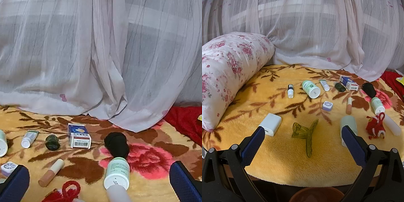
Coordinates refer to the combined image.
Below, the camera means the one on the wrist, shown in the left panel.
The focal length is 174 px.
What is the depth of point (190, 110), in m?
0.629
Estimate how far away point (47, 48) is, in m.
0.607
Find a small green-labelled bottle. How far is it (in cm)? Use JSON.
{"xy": [117, 173], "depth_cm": 29.5}
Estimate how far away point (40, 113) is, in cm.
63.9
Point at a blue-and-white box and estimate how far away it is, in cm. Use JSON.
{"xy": [80, 136], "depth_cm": 44.4}
